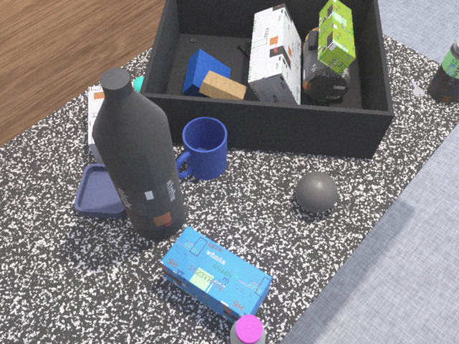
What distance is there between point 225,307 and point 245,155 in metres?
0.293

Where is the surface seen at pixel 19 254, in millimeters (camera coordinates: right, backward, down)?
(-326, -644, 128)

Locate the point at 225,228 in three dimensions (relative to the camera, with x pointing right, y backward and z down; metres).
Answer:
(-0.006, -0.669, 0.091)

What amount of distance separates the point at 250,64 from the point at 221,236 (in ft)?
1.008

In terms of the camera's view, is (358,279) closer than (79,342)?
No

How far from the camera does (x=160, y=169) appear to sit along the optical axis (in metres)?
0.504

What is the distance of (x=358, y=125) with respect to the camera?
666mm

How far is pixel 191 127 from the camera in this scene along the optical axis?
0.687m

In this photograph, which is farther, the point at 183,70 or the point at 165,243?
the point at 183,70

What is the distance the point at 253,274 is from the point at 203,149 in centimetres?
27.2

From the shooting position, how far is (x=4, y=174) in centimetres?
72.2

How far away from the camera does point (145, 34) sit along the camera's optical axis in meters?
1.026

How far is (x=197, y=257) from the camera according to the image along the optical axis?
0.567m

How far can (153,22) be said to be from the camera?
1.022m

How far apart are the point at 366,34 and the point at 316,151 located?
0.911 feet

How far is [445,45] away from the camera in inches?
73.20

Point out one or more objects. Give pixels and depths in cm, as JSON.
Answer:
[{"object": "box", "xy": [221, 87], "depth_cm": 70.8}, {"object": "ball", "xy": [316, 192], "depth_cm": 63.4}]

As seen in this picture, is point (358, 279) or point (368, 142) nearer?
point (368, 142)
